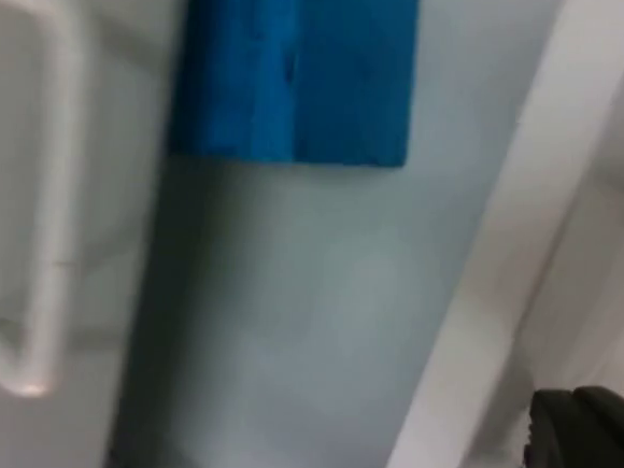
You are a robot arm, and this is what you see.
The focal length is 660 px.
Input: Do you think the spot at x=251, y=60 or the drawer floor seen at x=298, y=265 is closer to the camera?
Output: spot at x=251, y=60
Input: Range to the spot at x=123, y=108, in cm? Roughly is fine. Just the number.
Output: 13
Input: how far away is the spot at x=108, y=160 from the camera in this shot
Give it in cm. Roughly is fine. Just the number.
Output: 13
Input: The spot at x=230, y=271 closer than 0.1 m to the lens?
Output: no
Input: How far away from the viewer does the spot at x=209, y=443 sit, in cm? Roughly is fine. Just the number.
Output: 24
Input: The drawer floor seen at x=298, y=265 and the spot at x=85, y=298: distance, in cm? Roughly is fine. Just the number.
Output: 8
